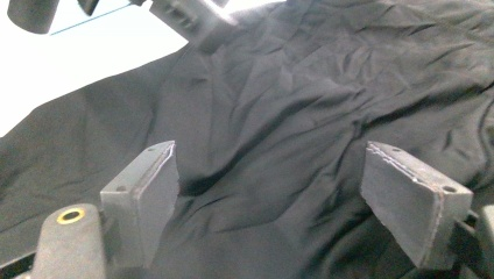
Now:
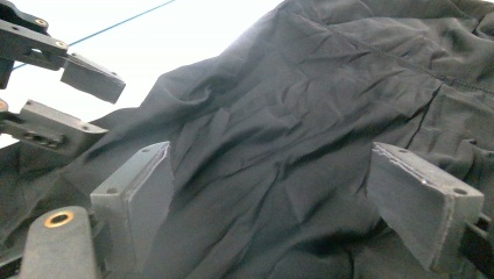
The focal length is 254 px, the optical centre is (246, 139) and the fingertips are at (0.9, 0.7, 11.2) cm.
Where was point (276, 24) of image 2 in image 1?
out of view
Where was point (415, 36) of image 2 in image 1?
[484, 10]
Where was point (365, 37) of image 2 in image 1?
[430, 9]
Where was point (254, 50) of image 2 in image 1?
[311, 14]
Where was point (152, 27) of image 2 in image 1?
out of view
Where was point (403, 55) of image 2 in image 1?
[472, 28]
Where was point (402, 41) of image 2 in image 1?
[471, 14]
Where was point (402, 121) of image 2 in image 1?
[477, 91]
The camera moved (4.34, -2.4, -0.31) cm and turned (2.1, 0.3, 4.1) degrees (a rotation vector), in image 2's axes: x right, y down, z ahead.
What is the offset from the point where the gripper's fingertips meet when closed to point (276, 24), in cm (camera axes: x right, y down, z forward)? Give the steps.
Match in image 1: out of view, so can't triangulate
Estimated depth ≈ 23.7 cm
Right of the camera = (x - centre x) · depth / focal length = (276 - 246) · 23.7 / 254 = 2.8 cm
Down from the camera = (y - centre y) · depth / focal length = (24 - 139) · 23.7 / 254 = -10.7 cm
Offset = (right, down, depth) - fingertips = (2.8, -10.7, 23.7) - (0.9, 0.7, 11.2) = (1.9, -11.4, 12.5) cm
Between the fingers? no
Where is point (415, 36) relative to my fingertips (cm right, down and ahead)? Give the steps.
Match in image 1: (484, 10)
Lens distortion: small
With the camera's turn undone = (484, 10) rotated by (-2.1, -0.3, -4.1) degrees = (468, 6)
Shift in x = 468 - 415 = 53 px
Pixels from centre = 468 - 246 = 222 px
Depth = (focal length · move right - pixels from centre · move ahead) / shift = (254 · 4.34 - 222 · (-0.31)) / 53 = (1102.36 - (-68.82)) / 53 = 1171.18 / 53 = 22.1 cm
Right of the camera ≈ 14.9 cm
Down from the camera ≈ -9.0 cm
Offset = (right, down, depth) - fingertips = (14.9, -9.0, 22.1) - (0.9, 0.7, 11.2) = (14.0, -9.7, 10.9) cm
Between the fingers? no
